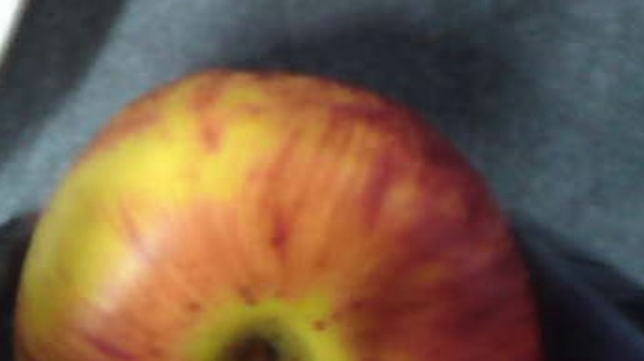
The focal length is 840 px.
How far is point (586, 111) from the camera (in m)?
0.156
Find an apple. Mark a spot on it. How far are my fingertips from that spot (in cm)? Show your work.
Where the fingertips would meet: pixel (274, 232), depth ≈ 13.4 cm
Apple: pixel (270, 264), depth ≈ 9.4 cm
Forward = object depth - fingertip depth = 9.4 - 13.4 = -4.0 cm
Right of the fingertips ≈ 0.0 cm
Down from the fingertips ≈ -0.4 cm
Total distance = sqrt(forward^2 + right^2 + down^2) = sqrt((-4.0)^2 + 0.0^2 + (-0.4)^2) = 4.0 cm
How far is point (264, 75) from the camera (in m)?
0.112
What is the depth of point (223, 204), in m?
0.095
